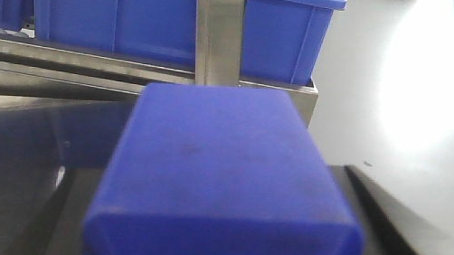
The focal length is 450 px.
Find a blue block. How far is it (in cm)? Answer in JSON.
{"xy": [220, 210], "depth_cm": 7.1}
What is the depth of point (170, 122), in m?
0.097
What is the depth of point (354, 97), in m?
2.219
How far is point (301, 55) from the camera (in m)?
0.685
